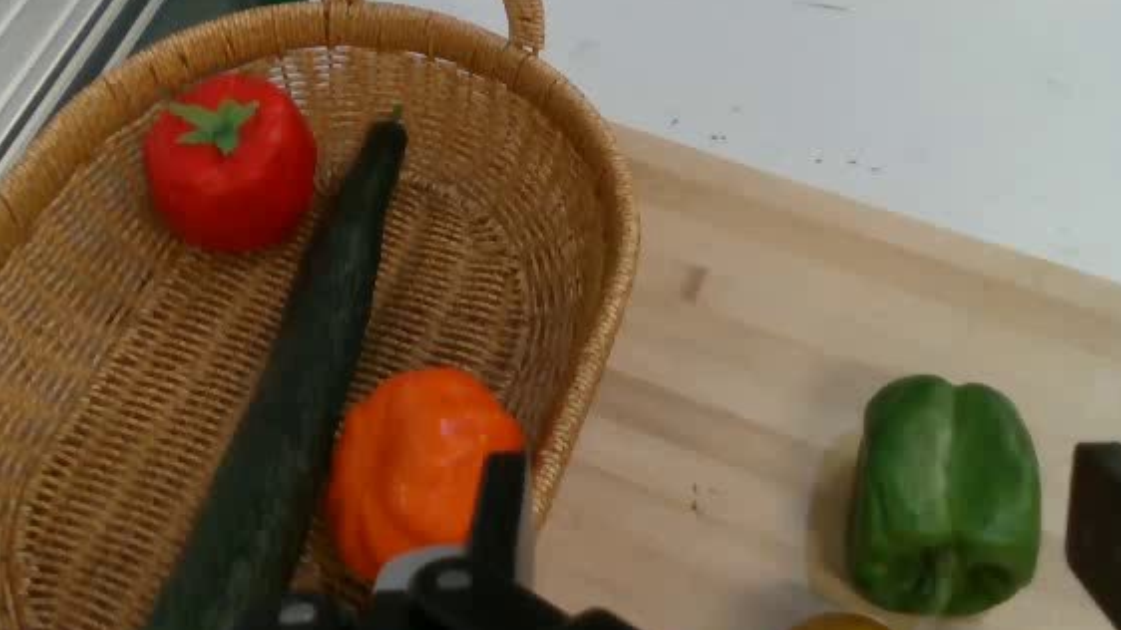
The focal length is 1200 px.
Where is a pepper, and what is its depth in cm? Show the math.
Pixel: (948, 495)
Edges: (933, 613), (962, 386)
Apparent span = √((962 - 933)² + (613 - 386)²) = 229 px
Physical span ≈ 8.5 cm
Depth = focal length · physical span / apparent span = 1200 · 8.5 / 229 = 44.5 cm
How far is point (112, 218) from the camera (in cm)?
54.6
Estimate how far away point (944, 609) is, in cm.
45.0
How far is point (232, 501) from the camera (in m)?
0.422
